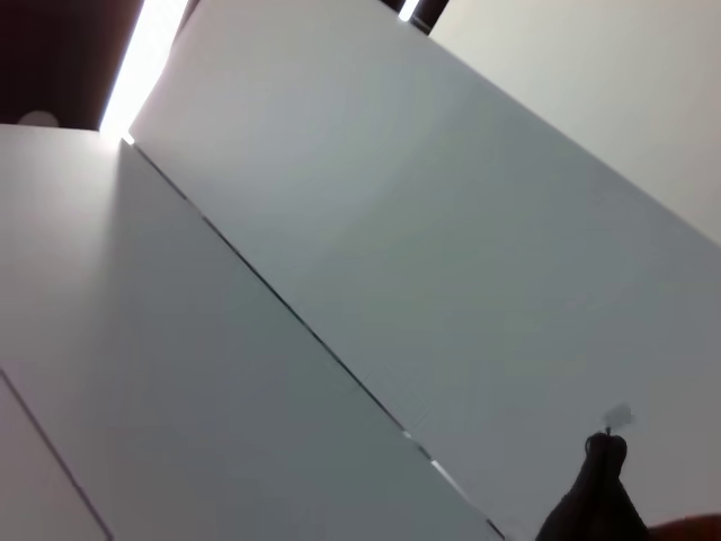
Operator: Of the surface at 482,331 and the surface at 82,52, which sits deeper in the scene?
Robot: surface at 82,52
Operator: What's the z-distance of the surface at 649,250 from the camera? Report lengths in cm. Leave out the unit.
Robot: 68.9
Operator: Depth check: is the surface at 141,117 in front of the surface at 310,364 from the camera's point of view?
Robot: No
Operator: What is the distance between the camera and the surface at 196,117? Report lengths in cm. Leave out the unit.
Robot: 99.5
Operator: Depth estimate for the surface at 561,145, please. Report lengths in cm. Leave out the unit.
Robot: 73.6
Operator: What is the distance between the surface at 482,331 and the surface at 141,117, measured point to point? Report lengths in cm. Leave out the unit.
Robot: 62.6
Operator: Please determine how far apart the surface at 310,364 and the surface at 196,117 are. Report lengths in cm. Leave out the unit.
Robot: 41.3
